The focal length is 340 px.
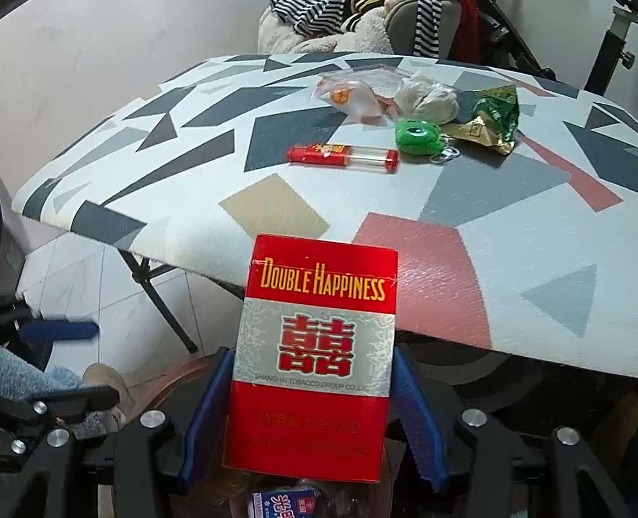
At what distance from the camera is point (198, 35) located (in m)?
0.960

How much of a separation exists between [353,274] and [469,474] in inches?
3.11

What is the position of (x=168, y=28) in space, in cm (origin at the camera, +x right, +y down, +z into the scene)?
(-52.4, -81.9, 89.3)

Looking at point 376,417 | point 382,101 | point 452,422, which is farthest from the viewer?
point 382,101

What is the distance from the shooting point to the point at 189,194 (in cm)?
24.8

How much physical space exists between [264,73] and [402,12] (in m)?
0.399

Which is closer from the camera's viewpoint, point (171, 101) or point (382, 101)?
point (382, 101)

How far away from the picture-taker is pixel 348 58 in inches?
21.44

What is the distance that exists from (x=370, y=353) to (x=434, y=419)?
39mm

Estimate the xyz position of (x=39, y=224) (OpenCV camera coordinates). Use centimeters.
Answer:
(-121.3, -16.2, 108.2)

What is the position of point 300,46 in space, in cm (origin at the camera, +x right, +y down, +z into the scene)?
(-5.0, -62.0, 84.1)

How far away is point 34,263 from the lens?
3.481ft

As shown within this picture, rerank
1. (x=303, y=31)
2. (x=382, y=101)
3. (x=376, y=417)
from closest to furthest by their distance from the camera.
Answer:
(x=376, y=417), (x=382, y=101), (x=303, y=31)

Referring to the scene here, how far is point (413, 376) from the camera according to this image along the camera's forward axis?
0.316 ft

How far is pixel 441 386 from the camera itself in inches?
3.56

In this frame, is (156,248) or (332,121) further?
(332,121)

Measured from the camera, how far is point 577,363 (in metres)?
0.122

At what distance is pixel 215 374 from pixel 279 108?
339 millimetres

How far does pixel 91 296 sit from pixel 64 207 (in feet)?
2.496

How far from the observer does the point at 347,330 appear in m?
0.114

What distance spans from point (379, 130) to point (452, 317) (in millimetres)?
200

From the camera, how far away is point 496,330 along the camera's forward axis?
5.63 inches

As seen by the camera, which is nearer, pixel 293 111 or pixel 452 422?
pixel 452 422
